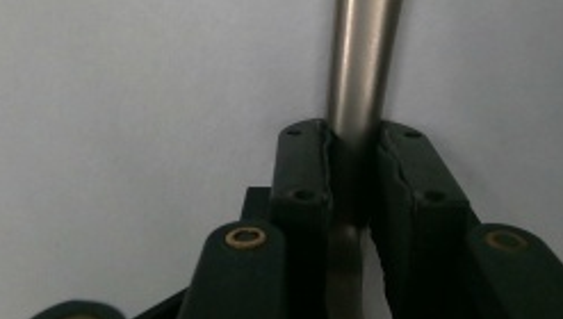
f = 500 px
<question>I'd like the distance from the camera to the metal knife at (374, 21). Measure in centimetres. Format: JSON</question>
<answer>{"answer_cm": 7.8}</answer>
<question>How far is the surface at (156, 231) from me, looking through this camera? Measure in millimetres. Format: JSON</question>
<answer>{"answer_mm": 109}</answer>
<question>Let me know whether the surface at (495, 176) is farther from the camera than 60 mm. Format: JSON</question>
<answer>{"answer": true}</answer>
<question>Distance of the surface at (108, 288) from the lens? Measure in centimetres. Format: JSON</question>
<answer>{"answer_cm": 11.3}</answer>
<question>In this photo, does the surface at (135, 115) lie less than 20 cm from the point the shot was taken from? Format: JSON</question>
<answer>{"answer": true}</answer>
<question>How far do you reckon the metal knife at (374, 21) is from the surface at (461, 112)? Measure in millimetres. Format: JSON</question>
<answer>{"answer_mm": 32}</answer>
